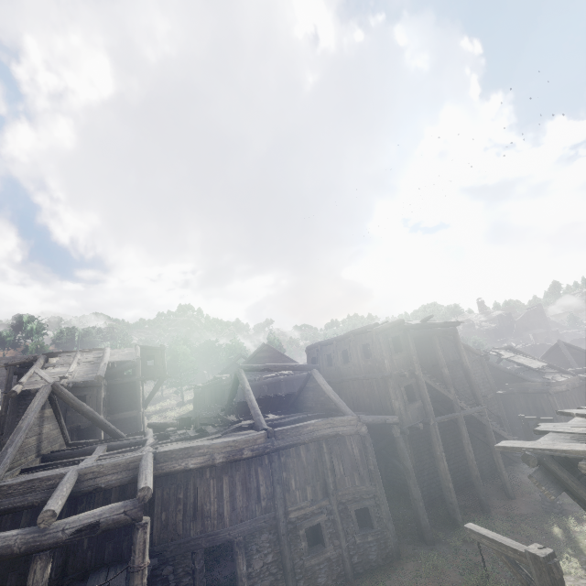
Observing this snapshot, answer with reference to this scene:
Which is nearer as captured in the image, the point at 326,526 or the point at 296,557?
the point at 296,557

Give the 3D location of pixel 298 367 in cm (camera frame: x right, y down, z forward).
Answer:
(32, 477, 1873)

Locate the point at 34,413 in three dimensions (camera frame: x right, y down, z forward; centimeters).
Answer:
(-1075, 501, 1218)

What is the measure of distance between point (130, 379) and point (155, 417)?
15.3 meters

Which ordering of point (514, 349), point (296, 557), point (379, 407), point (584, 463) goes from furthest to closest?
1. point (514, 349)
2. point (379, 407)
3. point (296, 557)
4. point (584, 463)

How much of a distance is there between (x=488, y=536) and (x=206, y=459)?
934 centimetres

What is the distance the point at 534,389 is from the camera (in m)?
23.0

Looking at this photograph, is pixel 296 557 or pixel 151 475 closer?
pixel 151 475

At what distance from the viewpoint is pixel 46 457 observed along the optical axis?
13.1 meters

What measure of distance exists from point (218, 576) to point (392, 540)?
7.65 meters

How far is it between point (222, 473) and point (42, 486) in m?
5.71

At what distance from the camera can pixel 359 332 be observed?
61.2ft

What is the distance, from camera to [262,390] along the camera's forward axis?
3117cm

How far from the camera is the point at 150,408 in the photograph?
42.0 metres

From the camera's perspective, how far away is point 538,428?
7.45 meters

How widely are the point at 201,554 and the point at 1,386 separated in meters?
42.2

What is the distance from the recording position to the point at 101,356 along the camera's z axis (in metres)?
25.1

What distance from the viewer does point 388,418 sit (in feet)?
49.1

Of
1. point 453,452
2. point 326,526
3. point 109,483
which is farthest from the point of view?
point 453,452

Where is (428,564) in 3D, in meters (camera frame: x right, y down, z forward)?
(5.52, 11.10, 11.98)

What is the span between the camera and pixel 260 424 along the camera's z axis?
13258 mm

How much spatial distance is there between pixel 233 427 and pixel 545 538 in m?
15.1

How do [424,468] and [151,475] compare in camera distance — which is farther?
[424,468]
